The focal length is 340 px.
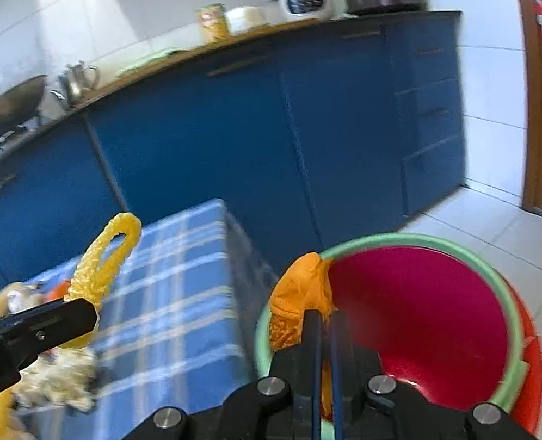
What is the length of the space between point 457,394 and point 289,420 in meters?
0.400

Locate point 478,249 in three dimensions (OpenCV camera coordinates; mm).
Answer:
(707, 99, 985)

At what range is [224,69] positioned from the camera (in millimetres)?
726

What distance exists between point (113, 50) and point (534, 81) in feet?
4.808

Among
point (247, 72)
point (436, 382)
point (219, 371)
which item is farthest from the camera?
point (247, 72)

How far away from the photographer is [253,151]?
83.7cm

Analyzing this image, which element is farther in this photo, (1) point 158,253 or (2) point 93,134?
(2) point 93,134

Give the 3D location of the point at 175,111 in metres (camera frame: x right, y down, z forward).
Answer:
(-0.224, -0.245, 0.717)

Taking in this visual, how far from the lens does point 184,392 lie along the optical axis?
0.808ft

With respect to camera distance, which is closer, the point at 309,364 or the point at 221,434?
the point at 221,434

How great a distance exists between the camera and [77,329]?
146 millimetres

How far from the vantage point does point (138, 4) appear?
0.968 metres

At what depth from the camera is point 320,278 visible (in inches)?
5.62

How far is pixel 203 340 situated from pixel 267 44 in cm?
70.8

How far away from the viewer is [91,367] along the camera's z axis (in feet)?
0.868

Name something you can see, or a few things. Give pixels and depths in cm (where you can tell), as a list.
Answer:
- red bin (415,309): 38.0 cm
- wok (1,111)
- orange bag (301,293): 14.6 cm

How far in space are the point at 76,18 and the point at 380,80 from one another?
3.568ft

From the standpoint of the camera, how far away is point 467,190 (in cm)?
127.7
